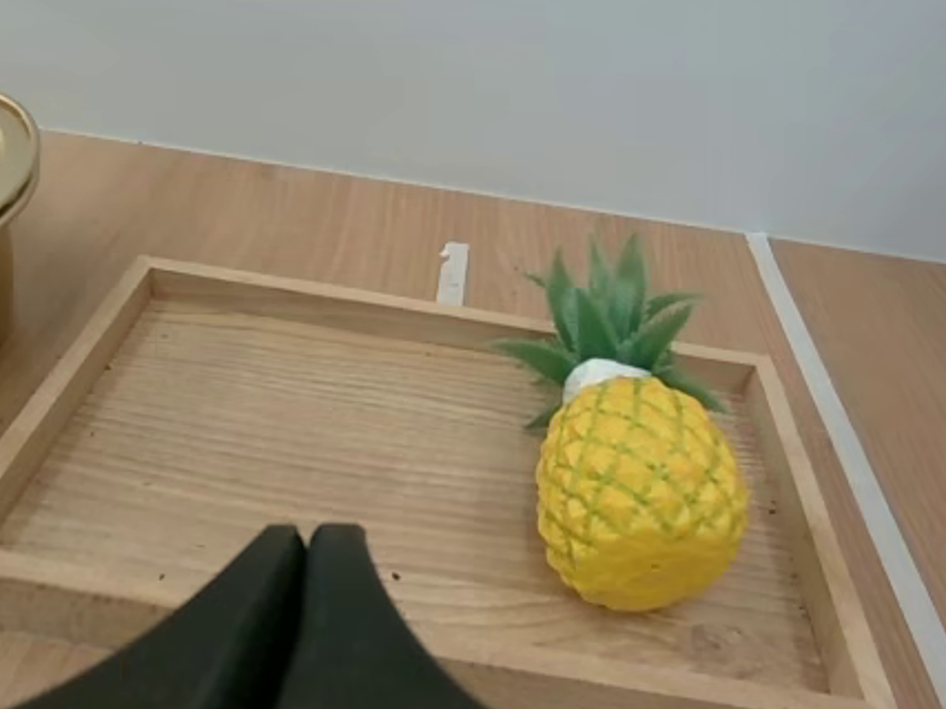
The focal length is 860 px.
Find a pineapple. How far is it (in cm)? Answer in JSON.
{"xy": [641, 495], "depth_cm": 22.1}
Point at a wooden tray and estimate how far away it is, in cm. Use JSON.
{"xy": [222, 402], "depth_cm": 30.9}
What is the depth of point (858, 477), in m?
0.33
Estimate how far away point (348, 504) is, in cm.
27.7
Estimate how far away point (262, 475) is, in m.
0.28
